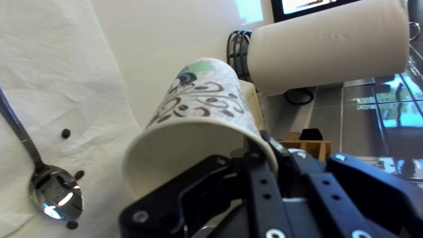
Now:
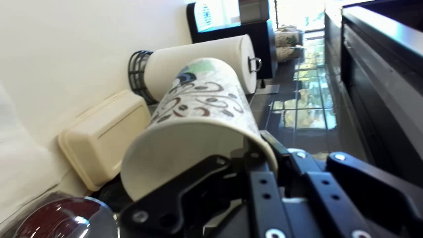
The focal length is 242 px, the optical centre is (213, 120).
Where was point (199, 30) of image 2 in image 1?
[284, 10]
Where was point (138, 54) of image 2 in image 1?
[234, 35]
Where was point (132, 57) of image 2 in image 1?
[229, 38]
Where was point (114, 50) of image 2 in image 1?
[214, 27]
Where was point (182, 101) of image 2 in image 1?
moved
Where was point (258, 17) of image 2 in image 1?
out of view
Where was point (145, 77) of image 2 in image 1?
[249, 60]
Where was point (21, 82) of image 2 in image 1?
[132, 58]
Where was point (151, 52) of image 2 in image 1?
[249, 31]
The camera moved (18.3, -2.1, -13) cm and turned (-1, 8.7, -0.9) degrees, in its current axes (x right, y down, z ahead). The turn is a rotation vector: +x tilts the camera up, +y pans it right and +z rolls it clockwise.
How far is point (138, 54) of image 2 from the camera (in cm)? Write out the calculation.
Match in image 1: (234, 35)
Lens distortion: small
Without the rotation = (234, 35) rotated by (1, -8.7, 0.9) degrees = (199, 30)
Shift in x = 199 - 138 = 61 px
Pixels from centre = 199 - 213 = -14 px
Depth = (focal length * move right - pixels from centre * move ahead) / shift = (242 * 18.3 - (-14) * (-13)) / 61 = (4428.6 - 182) / 61 = 4246.6 / 61 = 69.6 cm
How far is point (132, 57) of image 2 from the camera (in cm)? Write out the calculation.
Match in image 1: (229, 38)
Lens distortion: small
Without the rotation = (229, 38) rotated by (1, -8.7, 0.9) degrees = (193, 33)
Shift in x = 193 - 132 = 61 px
Pixels from centre = 193 - 213 = -20 px
Depth = (focal length * move right - pixels from centre * move ahead) / shift = (242 * 18.3 - (-20) * (-13)) / 61 = (4428.6 - 260) / 61 = 4168.6 / 61 = 68.3 cm
